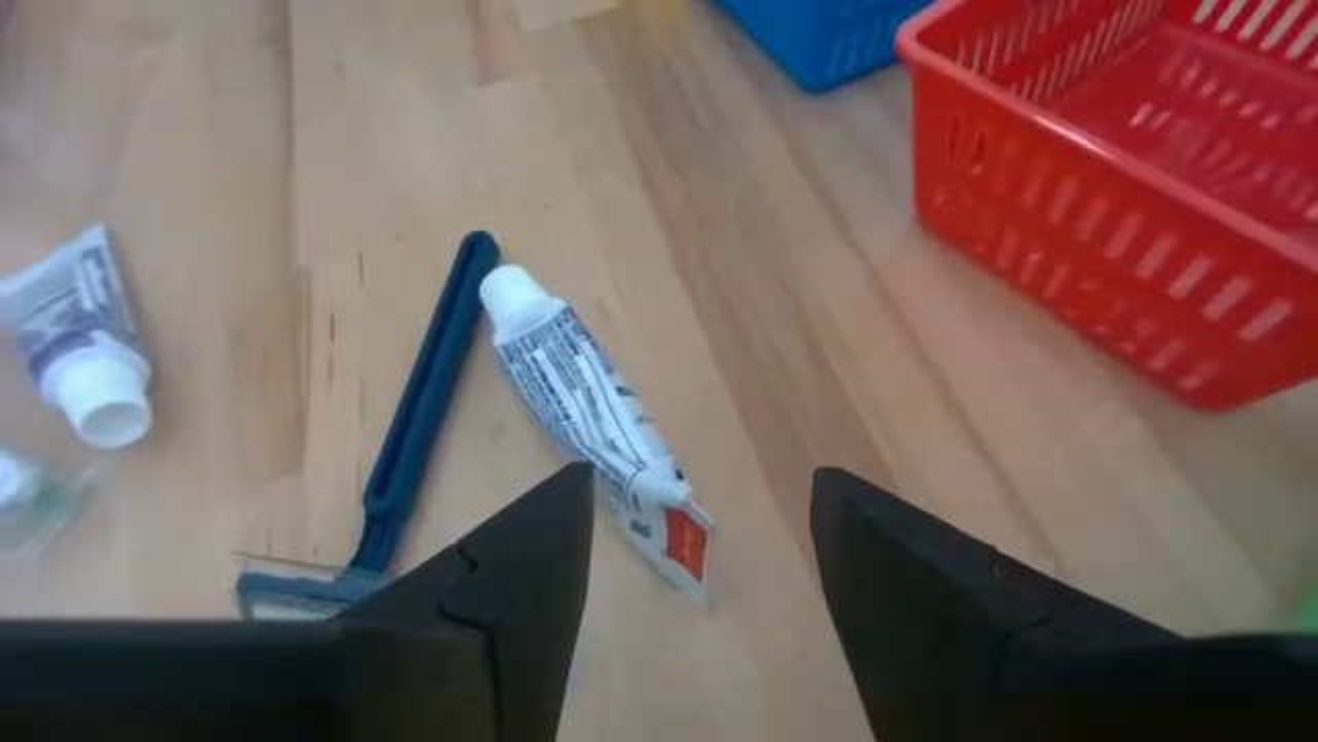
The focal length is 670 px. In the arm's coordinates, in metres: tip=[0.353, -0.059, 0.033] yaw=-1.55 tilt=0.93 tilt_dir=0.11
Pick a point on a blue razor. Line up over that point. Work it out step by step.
Blue razor: pixel (412, 437)
Where the gripper would land: (726, 571)
Offset right in the picture: about -0.074 m
Offset up in the picture: about 0.033 m
Picture right, in the arm's axes = (cos(yaw), sin(yaw)) = (cos(-1.55), sin(-1.55)) = (0.021, -1.000)
Picture up, in the arm's axes = (-sin(yaw), cos(yaw)) = (1.000, 0.021)
Move = offset right * picture right + offset up * picture up = -0.074 * (0.021, -1.000) + 0.033 * (1.000, 0.021) = (0.031, 0.075) m
New position = tip + move = (0.353, -0.059) + (0.031, 0.075) = (0.384, 0.016) m
Length of the move = sqrt(0.031^2 + 0.075^2) = 0.081 m
Lined up before moving (within 0.02 m)? 0.081 >= 0.02, so no
